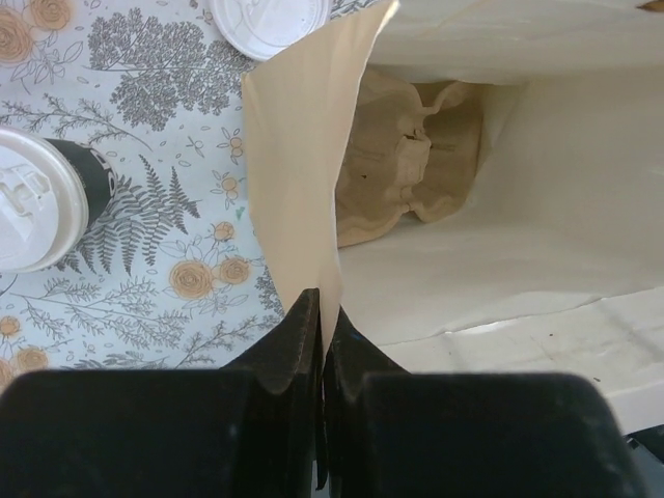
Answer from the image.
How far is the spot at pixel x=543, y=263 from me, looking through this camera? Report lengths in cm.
24.5
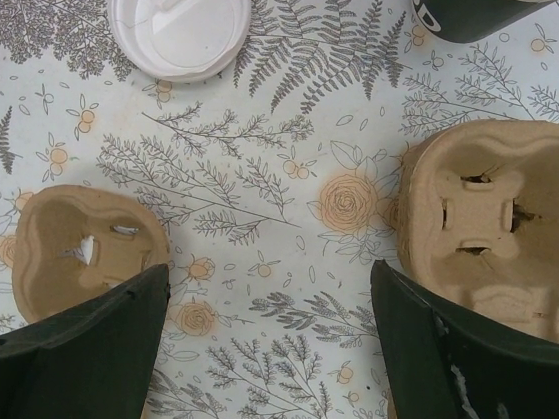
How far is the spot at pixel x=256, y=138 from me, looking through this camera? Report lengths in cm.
27.8
